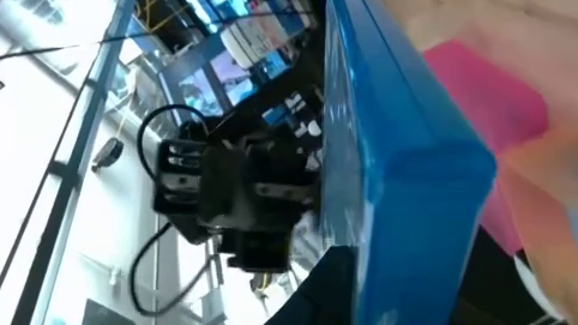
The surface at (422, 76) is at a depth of 0.07 m.
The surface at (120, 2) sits 4.07 m from the camera.
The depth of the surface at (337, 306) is 0.07 m.
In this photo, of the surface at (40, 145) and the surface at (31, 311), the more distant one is the surface at (40, 145).
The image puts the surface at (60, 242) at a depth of 2.64 m.
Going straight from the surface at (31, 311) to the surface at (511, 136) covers 2.81 m.
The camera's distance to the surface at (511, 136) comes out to 0.37 m.
